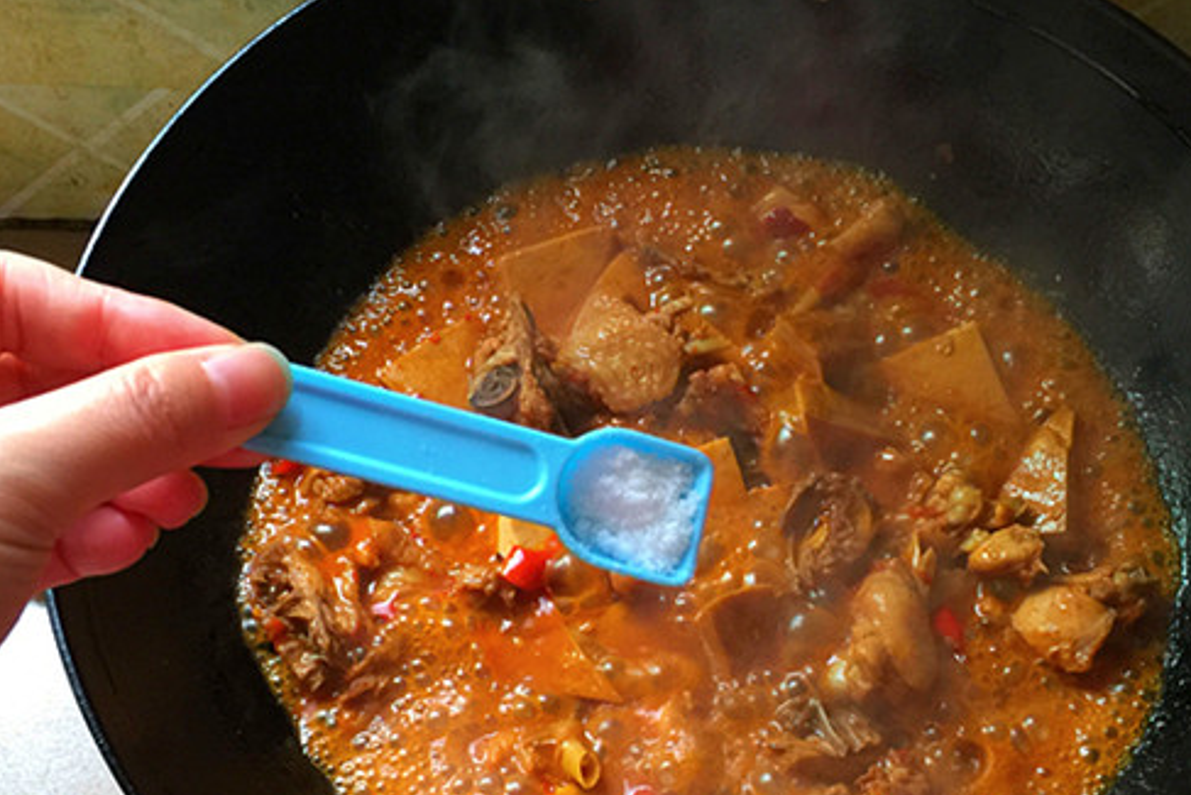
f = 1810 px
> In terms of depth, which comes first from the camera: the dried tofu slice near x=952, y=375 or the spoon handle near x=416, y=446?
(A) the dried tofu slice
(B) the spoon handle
B
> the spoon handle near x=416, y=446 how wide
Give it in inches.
0.7 in
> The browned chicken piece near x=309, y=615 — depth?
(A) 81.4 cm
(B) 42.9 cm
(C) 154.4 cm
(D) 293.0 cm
B
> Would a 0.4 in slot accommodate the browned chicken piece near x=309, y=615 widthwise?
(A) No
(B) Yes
A
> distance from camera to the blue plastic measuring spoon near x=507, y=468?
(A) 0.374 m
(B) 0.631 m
A
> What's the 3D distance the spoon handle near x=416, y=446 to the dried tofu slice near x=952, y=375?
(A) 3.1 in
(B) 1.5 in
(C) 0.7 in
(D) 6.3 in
D
